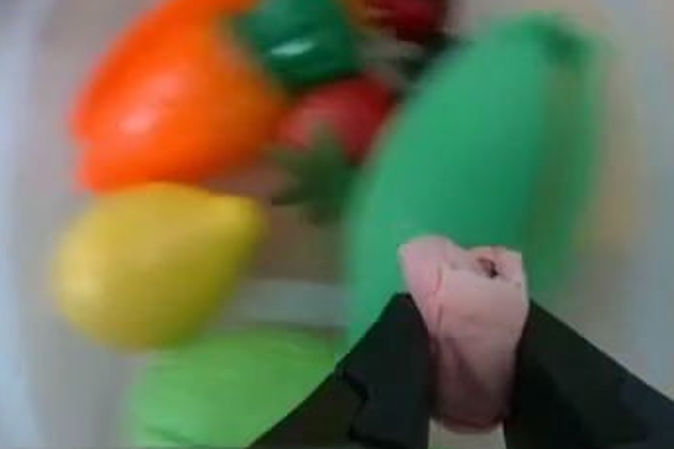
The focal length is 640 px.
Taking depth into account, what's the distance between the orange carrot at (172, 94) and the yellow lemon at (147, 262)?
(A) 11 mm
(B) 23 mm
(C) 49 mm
(C) 49 mm
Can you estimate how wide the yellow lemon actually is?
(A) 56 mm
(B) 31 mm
(A) 56 mm
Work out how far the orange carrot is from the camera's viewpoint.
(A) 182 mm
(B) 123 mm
(A) 182 mm
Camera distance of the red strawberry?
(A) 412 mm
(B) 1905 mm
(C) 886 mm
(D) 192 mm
(D) 192 mm
